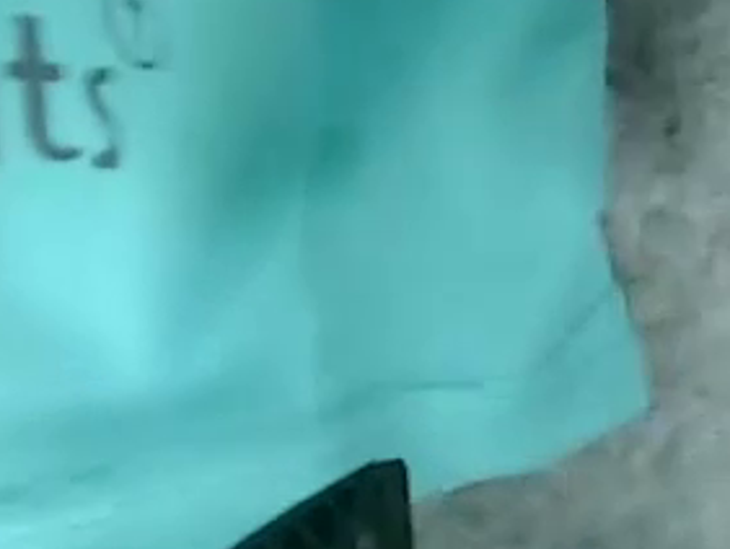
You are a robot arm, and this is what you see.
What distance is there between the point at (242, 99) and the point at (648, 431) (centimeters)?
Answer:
7.7 centimeters
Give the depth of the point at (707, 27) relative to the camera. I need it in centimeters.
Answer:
14.9 centimeters
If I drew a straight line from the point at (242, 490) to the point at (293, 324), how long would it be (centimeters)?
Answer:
2.9 centimeters
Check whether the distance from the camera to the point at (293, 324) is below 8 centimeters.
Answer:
no
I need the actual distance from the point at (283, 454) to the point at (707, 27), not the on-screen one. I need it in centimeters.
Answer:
8.6 centimeters
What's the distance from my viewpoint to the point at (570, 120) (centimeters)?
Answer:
15.5 centimeters
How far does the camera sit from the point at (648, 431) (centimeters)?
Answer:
17.2 centimeters
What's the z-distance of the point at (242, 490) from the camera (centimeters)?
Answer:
17.9 centimeters
